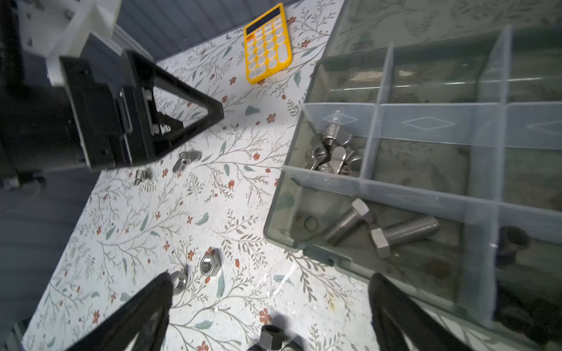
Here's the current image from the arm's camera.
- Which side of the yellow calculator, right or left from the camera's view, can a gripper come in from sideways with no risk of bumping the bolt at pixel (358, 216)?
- left
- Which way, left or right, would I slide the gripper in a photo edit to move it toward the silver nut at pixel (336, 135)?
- right
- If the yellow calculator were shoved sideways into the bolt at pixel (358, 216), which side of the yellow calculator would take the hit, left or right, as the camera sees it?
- right
